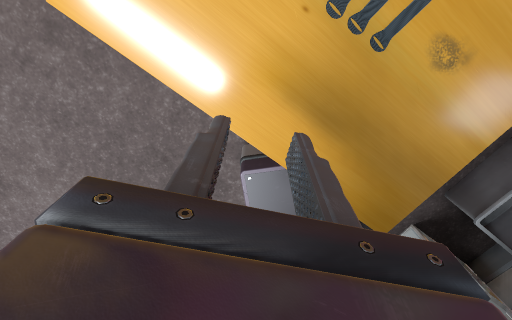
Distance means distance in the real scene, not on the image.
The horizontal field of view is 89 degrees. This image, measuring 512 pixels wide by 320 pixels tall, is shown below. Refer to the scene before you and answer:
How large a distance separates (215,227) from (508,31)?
46.6 centimetres

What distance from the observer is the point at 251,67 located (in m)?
0.347

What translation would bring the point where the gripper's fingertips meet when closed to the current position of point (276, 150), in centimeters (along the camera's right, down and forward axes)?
(2.9, 0.0, 21.0)

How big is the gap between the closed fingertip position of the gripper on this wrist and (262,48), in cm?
20.1

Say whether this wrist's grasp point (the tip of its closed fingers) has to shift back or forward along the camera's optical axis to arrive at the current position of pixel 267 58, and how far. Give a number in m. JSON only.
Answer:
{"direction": "forward", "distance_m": 0.158}

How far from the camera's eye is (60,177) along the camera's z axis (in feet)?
3.228

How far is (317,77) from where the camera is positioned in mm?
354

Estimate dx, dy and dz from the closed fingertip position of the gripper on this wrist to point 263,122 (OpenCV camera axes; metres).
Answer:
(0.009, -0.040, 0.192)

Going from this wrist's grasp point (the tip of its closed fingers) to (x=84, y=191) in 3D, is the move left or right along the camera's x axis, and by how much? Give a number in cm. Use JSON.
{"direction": "left", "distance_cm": 4.6}

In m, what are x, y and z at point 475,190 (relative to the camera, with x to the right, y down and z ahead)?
(0.795, 0.110, 0.946)

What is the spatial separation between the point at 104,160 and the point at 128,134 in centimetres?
14.6

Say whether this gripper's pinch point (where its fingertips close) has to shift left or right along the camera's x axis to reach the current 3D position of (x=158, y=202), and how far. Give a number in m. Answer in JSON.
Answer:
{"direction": "left", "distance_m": 0.028}

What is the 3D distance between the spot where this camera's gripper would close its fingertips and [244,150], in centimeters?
67.4

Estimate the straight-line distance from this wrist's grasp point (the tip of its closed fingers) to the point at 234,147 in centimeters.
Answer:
76.7

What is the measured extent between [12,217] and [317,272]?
1.419 metres

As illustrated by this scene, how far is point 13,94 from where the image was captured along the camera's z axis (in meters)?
0.859

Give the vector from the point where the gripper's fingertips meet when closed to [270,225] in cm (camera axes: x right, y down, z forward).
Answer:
(0.2, 3.2, -11.4)

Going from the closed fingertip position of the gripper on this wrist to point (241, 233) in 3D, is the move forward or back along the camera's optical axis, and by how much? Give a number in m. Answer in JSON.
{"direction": "back", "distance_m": 0.119}

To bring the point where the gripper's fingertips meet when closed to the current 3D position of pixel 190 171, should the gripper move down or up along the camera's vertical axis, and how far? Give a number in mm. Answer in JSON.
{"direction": "down", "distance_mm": 19}

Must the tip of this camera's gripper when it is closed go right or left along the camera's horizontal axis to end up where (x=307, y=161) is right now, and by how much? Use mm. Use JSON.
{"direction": "right", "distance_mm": 26}
